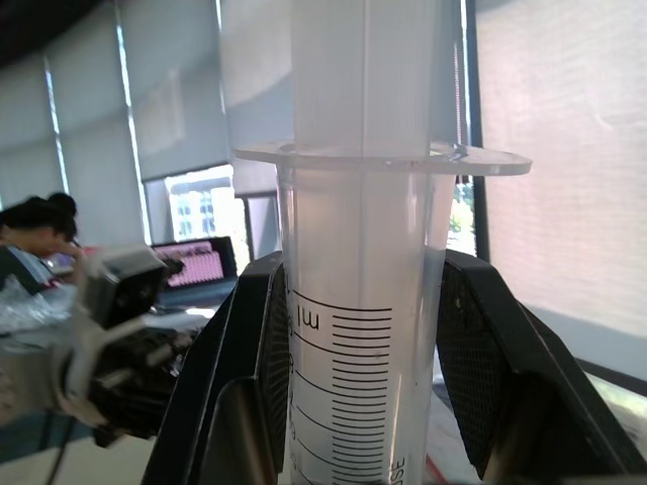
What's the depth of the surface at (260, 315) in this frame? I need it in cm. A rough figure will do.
7 cm
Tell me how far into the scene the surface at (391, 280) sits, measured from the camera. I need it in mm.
77 mm
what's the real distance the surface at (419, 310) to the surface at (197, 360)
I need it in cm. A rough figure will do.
4 cm
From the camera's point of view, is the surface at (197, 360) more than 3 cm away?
yep
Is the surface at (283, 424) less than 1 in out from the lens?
nope
